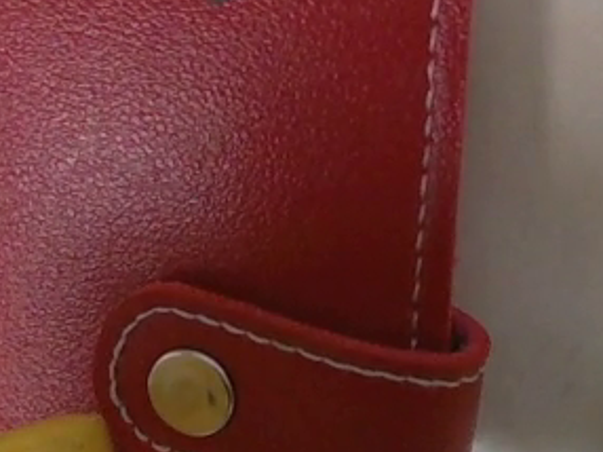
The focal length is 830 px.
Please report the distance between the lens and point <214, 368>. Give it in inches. 3.4 inches
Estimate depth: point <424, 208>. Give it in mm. 79 millimeters
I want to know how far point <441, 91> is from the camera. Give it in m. 0.076 meters
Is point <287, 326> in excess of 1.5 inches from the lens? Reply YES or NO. YES
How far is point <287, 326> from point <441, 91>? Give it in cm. 2.7 centimeters
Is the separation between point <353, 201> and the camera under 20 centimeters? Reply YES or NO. YES
